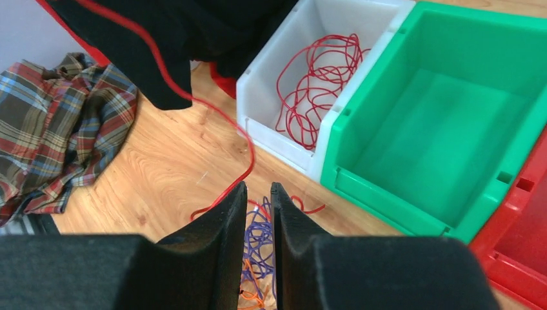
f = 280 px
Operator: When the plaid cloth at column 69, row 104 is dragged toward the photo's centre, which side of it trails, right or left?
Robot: Left.
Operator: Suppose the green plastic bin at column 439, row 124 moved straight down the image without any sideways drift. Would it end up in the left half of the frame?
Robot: No.
